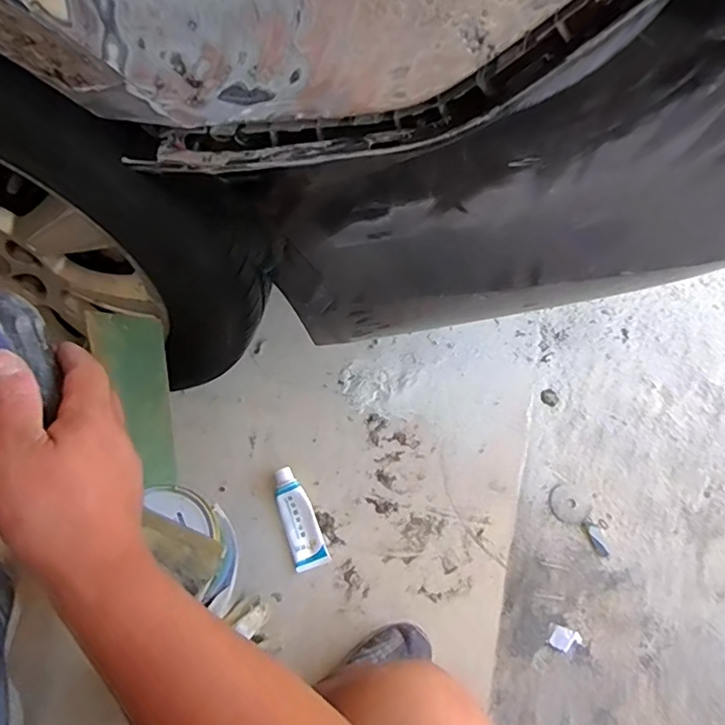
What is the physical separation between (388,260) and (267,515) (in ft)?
1.763

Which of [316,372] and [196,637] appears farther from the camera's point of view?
[316,372]

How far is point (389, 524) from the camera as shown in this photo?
2.924 ft

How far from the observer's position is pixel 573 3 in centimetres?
34.5

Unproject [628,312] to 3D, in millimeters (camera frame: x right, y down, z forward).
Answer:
(534, -101, 1118)

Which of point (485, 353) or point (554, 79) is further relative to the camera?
point (485, 353)

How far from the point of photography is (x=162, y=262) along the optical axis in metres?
0.604

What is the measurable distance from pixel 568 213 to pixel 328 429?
1.907 ft

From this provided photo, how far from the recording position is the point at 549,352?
1.068 m

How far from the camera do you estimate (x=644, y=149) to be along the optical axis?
432 mm

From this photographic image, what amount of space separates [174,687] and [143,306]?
1.741 ft

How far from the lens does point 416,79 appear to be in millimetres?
378

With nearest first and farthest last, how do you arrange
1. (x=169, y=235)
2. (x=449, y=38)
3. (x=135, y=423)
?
1. (x=449, y=38)
2. (x=169, y=235)
3. (x=135, y=423)

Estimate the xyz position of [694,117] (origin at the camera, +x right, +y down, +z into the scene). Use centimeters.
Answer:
(24.2, -17.9, 40.7)

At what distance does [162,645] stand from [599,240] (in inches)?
19.02

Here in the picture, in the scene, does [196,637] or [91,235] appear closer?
[196,637]

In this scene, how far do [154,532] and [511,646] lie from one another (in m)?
0.537

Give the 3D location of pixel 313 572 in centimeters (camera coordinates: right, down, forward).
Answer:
(-7.5, 31.8, 84.7)

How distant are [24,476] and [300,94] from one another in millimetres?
289

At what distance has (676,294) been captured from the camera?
1141mm

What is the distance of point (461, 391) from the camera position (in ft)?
3.331

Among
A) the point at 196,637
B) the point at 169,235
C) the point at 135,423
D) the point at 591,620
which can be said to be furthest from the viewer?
the point at 591,620

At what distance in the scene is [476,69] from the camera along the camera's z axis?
0.376m
